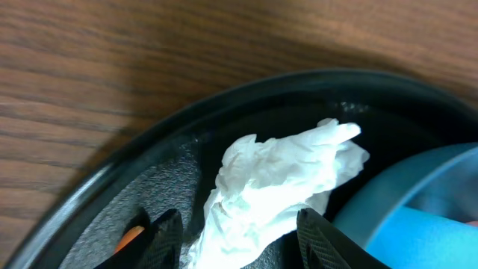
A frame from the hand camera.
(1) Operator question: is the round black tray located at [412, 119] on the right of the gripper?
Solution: Yes.
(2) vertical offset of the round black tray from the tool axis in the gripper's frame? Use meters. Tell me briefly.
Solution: Shift 0.016 metres up to line up.
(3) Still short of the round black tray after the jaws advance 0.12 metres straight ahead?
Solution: No.
